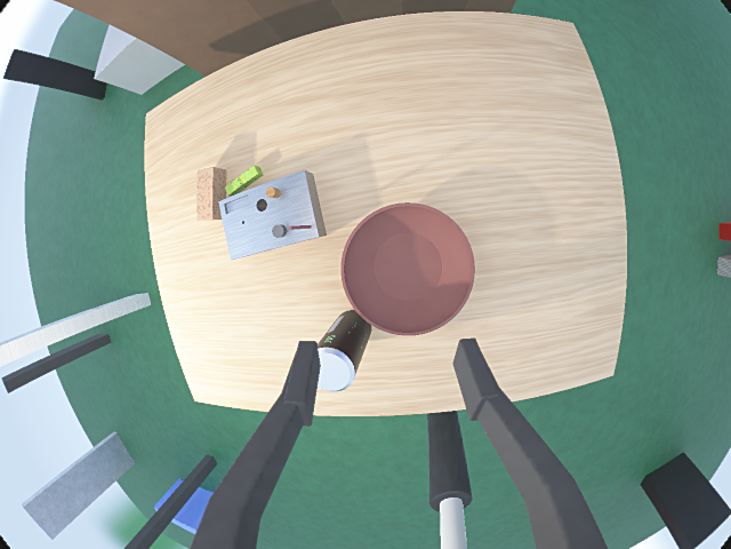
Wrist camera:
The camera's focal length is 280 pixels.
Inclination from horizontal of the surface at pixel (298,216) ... 0°
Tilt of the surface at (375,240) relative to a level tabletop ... 33°
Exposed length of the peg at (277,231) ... 1.1 centimeters
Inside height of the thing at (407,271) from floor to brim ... 3.5 centimeters
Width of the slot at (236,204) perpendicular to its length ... 1.6 centimeters
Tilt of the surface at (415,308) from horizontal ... 33°
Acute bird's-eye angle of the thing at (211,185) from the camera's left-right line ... 90°
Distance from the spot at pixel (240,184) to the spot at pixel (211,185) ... 4.6 centimeters
